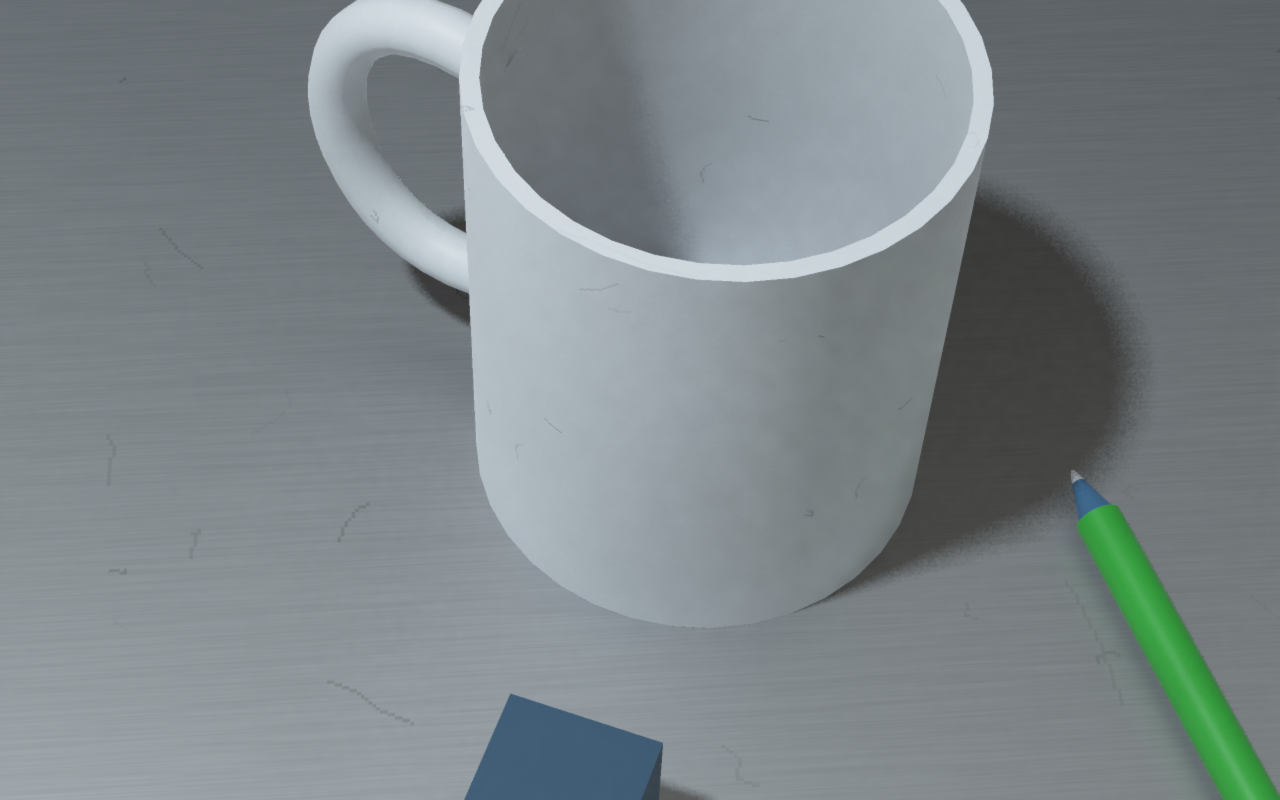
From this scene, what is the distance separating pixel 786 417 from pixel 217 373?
0.127m

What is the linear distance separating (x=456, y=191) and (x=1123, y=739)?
0.167 meters

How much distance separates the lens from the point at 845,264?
0.341 meters

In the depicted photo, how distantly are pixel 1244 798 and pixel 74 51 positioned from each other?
27.2 centimetres

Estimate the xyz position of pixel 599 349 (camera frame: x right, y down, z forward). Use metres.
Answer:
(-0.006, -0.008, 0.359)

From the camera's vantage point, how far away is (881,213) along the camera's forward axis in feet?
1.379

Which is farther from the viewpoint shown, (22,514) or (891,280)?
(22,514)

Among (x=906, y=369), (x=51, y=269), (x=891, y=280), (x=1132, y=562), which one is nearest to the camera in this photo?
(x=891, y=280)

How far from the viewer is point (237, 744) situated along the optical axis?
0.399m

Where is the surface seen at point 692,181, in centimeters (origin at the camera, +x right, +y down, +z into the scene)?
(1.0, -4.0, 43.8)

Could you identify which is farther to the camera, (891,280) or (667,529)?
(667,529)

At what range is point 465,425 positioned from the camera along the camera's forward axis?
0.439 meters

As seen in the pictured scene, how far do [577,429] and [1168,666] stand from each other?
11.0 cm

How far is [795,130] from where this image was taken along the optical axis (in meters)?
0.422

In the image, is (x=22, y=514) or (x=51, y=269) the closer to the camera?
(x=22, y=514)

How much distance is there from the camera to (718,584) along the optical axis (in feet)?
1.324

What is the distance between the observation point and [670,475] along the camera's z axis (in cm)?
37.9

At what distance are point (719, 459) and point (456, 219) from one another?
0.114 metres

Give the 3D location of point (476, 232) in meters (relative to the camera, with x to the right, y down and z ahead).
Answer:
(-0.025, -0.026, 0.371)

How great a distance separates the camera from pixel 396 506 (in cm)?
42.8

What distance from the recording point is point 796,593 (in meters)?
0.412

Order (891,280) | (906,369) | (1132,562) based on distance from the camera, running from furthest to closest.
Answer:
(1132,562) → (906,369) → (891,280)
